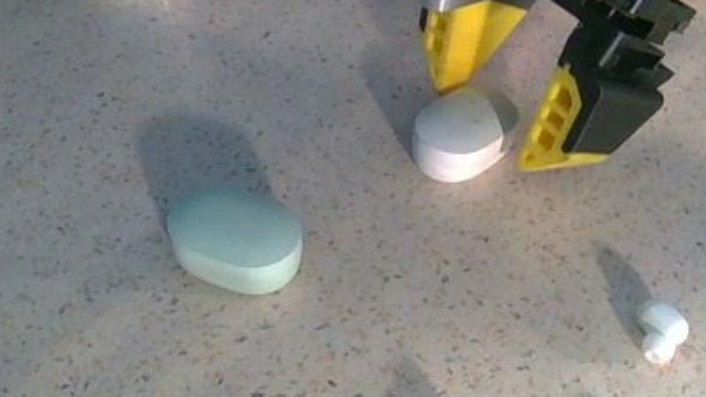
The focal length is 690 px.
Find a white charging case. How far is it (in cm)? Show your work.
Position in the image: (459, 135)
Opposite edges: (413, 158), (516, 107)
Apparent size = √((516 - 413)² + (158 - 107)²) = 115 px
Real size ≈ 6.1 cm
Depth = focal length × real size / apparent size = 690 × 6.1 / 115 = 36.6 cm
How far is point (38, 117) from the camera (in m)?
0.371
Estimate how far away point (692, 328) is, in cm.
29.7
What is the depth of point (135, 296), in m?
0.296
